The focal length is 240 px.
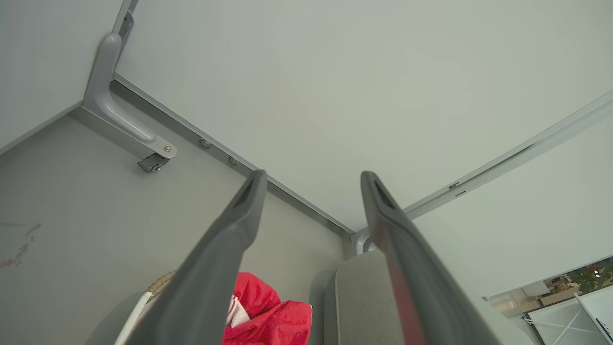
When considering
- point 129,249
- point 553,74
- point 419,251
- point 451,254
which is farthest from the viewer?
point 451,254

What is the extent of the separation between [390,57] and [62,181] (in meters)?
0.730

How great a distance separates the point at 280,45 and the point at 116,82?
49.9cm

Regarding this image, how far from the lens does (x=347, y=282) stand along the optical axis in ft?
2.009

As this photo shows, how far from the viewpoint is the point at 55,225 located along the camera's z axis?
38.4 centimetres

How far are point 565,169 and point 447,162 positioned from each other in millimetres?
414

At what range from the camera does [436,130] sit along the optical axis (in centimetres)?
64.4

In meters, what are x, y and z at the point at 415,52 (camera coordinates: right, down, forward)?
(0.241, -0.250, 0.513)

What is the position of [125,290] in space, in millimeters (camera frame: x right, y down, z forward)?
(-335, 233, 406)

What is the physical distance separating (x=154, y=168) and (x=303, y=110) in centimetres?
40.0

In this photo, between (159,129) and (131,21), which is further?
(159,129)

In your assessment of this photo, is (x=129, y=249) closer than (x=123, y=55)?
Yes

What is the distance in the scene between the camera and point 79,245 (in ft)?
1.290

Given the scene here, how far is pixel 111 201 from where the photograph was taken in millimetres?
470

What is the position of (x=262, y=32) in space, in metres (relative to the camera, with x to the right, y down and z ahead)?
(-0.099, -0.285, 0.498)

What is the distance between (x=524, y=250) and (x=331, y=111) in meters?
1.142

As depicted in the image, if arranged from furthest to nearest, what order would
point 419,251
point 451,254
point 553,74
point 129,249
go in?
point 451,254 > point 553,74 > point 129,249 > point 419,251

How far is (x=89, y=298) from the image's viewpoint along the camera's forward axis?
0.364 m

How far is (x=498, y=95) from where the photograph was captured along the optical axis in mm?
569

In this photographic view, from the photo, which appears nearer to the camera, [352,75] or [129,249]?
[129,249]

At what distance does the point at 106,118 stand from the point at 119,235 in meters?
0.247

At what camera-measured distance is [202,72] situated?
0.554 m

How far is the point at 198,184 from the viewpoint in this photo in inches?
25.46
